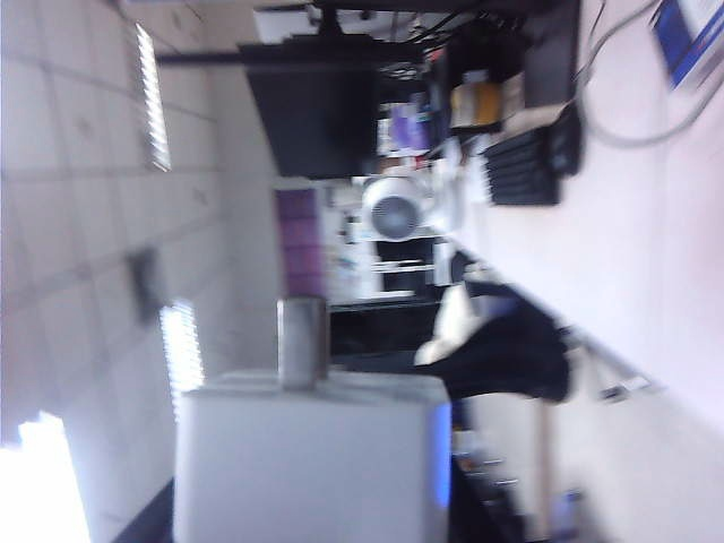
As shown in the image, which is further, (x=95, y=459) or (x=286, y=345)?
(x=95, y=459)

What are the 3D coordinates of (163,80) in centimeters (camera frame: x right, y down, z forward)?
(-172.8, -159.1, 435.5)

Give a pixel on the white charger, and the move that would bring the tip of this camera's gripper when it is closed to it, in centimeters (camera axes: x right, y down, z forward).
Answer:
(307,454), offset (-0.1, -0.7, -1.2)

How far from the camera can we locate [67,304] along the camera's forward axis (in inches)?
111.57

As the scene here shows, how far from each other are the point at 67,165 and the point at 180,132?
1.803 m

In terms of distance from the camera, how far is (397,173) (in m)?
1.785

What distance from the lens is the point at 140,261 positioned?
3.721m

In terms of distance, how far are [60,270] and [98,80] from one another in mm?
1377

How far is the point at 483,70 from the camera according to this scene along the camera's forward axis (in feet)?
3.859

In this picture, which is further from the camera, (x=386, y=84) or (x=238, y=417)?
(x=386, y=84)

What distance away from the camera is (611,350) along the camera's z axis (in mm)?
760

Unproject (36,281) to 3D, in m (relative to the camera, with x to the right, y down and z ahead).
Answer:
(-1.668, 0.057, 2.598)

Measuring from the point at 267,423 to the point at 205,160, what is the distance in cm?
546.8

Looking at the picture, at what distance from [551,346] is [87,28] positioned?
3.376m

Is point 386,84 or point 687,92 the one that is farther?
point 386,84

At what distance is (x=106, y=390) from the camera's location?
10.306ft

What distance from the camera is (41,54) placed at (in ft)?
9.226

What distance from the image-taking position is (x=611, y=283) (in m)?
0.745
